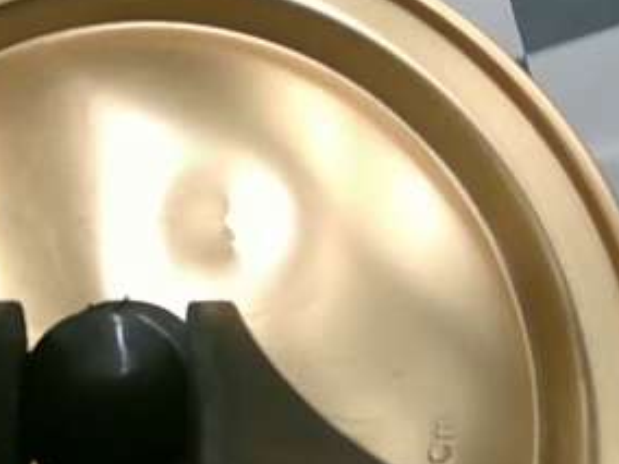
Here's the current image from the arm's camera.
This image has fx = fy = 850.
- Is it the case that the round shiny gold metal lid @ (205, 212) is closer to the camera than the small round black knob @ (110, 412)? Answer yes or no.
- No
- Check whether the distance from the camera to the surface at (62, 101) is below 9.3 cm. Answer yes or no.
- No
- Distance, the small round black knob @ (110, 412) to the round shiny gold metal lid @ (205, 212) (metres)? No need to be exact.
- 0.04 m
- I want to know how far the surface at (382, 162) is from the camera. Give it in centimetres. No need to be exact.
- 16 cm
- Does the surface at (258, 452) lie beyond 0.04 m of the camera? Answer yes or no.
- Yes
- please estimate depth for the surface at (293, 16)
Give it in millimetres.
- 153 mm
